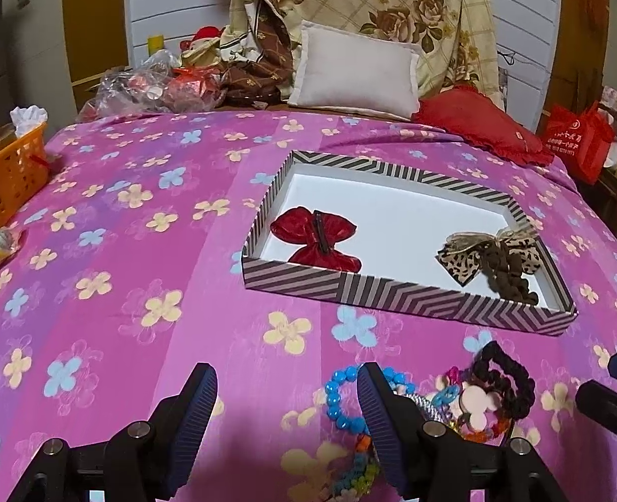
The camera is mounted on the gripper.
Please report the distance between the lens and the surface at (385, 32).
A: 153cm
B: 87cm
B: 87cm
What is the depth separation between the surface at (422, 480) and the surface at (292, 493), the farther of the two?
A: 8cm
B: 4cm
A: 8cm
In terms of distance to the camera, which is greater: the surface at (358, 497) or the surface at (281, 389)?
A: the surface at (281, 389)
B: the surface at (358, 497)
A: the surface at (281, 389)
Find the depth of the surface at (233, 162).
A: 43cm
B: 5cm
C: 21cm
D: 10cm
A: 43cm
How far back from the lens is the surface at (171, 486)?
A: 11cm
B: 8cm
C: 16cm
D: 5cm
D: 5cm
